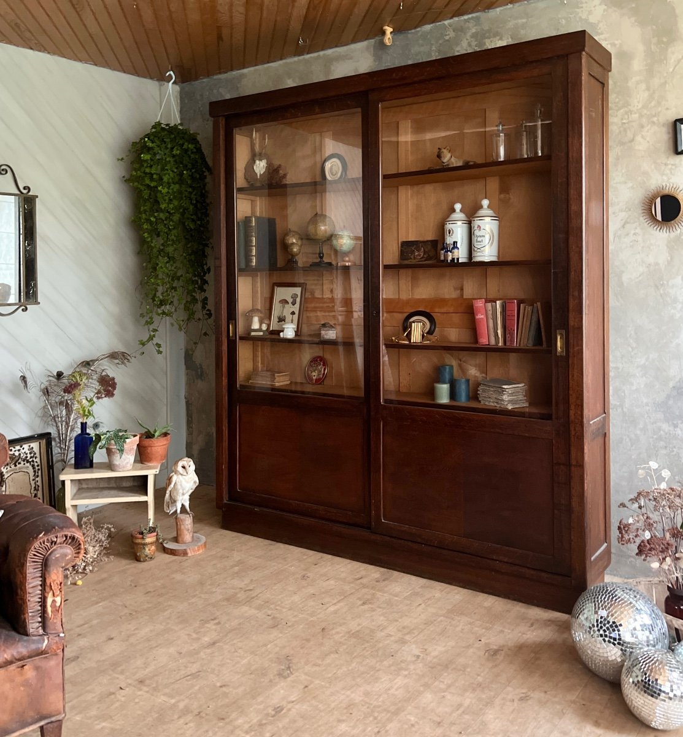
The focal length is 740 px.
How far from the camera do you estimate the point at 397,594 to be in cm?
355

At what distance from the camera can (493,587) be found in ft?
11.6

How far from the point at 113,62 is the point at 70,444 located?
8.00 feet

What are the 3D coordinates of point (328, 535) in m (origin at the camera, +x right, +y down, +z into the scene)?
(-0.07, 0.92, 4.07)

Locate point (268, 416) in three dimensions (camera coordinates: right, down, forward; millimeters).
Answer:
(-426, 277, 4324)

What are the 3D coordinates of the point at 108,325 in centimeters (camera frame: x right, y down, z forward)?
(-156, -29, 496)

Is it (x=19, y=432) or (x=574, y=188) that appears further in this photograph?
(x=19, y=432)

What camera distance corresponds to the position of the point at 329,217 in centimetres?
405

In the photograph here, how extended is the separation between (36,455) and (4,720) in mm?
2465

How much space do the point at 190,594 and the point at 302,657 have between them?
0.84m

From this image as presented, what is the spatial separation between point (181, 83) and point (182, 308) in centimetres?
159

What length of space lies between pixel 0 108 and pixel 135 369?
1.83 meters

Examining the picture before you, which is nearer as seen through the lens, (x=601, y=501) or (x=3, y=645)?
(x=3, y=645)

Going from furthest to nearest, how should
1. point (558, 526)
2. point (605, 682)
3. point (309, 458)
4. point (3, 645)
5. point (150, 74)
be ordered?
point (150, 74) > point (309, 458) > point (558, 526) > point (605, 682) > point (3, 645)

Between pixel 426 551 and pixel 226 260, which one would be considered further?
pixel 226 260

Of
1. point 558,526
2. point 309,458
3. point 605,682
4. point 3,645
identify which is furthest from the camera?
point 309,458

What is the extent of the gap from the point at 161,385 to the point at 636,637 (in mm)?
3674

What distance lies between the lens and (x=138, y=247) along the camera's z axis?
512 centimetres

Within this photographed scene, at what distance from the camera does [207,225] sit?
199 inches

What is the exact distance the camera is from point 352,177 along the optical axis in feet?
12.9

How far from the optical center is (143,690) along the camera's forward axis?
2.72 m

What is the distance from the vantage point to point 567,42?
3.16 metres

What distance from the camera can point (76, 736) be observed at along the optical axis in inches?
95.7
